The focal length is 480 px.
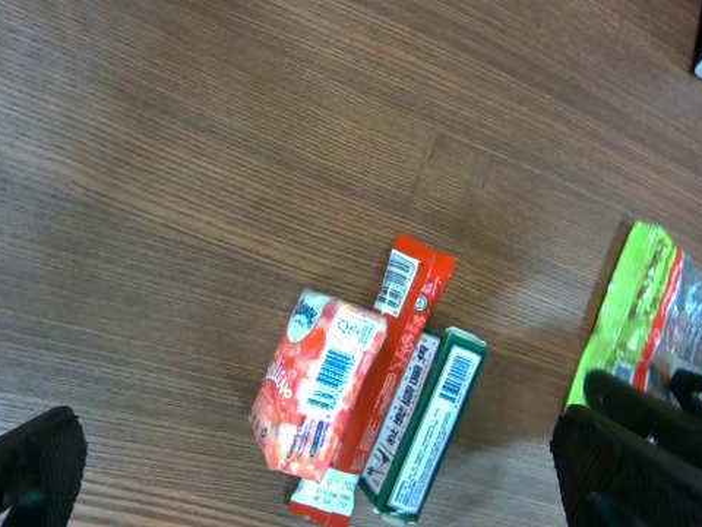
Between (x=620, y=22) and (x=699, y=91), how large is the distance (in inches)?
2.97

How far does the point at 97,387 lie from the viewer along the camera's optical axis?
210 mm

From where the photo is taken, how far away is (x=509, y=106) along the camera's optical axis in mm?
274

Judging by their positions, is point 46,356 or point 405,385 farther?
point 405,385

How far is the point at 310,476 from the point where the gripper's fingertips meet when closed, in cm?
10.9

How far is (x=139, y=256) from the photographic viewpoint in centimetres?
21.3

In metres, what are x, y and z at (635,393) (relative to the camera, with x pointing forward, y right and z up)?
(0.251, 0.146, -0.067)

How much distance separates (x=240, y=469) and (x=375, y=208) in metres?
0.15

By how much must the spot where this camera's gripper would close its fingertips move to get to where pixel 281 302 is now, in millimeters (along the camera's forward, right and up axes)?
(142, -28, 15)

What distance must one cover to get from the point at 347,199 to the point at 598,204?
0.16 metres

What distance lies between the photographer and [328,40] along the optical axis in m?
0.24

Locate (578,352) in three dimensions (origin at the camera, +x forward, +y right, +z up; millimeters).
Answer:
(300, 140, -55)

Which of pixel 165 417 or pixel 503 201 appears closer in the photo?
pixel 165 417

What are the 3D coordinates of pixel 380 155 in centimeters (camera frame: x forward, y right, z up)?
(25.0, 1.5, 5.6)

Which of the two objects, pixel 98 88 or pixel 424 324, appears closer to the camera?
pixel 98 88

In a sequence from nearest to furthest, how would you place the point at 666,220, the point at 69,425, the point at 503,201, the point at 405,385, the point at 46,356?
the point at 69,425
the point at 46,356
the point at 405,385
the point at 503,201
the point at 666,220

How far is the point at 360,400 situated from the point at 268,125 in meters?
0.14

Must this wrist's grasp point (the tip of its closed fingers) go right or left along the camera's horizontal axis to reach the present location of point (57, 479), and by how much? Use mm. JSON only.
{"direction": "left", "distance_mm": 47}

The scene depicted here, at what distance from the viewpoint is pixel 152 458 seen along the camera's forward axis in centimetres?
22.0

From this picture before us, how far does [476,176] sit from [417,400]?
4.97 inches

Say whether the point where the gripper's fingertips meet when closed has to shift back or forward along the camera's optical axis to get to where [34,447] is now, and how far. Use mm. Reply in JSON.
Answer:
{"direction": "back", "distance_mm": 19}

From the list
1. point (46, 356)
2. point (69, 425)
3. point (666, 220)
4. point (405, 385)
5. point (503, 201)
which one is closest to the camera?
point (69, 425)

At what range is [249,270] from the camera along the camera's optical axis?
230mm

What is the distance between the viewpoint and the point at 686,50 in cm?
31.6

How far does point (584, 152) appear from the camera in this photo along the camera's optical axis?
293mm

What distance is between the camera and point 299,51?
23.3 cm

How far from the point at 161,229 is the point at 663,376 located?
0.32 m
